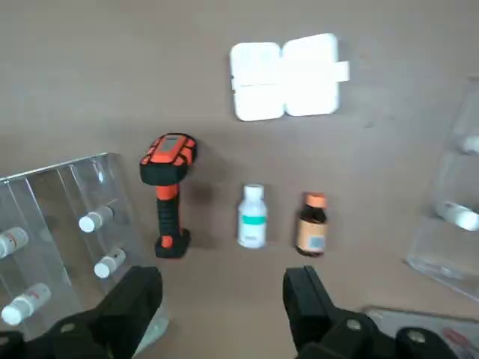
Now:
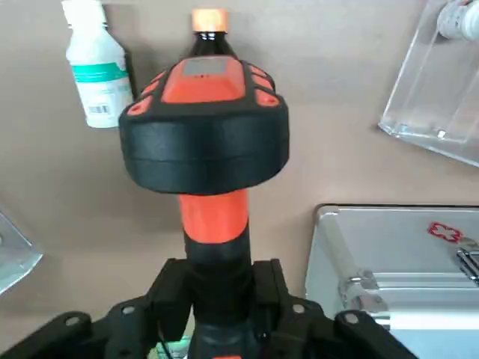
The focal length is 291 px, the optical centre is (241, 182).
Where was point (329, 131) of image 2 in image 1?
[374, 261]
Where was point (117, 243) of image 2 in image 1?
[223, 317]
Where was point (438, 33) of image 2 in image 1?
[436, 213]
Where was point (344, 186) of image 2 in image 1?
[383, 297]
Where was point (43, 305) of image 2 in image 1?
out of view
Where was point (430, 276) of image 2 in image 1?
out of view
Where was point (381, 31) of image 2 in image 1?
[405, 211]
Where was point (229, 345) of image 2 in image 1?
out of view
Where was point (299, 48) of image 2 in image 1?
[359, 215]
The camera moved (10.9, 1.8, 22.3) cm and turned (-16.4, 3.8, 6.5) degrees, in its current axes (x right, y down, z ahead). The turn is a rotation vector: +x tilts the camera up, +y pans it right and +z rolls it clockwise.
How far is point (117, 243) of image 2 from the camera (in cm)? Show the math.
Match in image 1: (223, 317)
Lens distortion: small
Without the rotation = (223, 317) rotated by (16.4, -3.8, -6.5) degrees = (215, 228)
Parallax in x = 215 - 117 = 98 px
Pixels from centre = 215 - 241 = -26 px
Depth = (focal length · move right - pixels from centre · move ahead) / parallax = (291 · 10.9 - (-26) · 22.3) / 98 = (3171.9 - (-579.8)) / 98 = 3751.7 / 98 = 38.3 cm
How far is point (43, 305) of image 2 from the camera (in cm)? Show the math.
Match in image 1: out of view, so can't triangulate
Depth by eye ≈ 43.7 cm
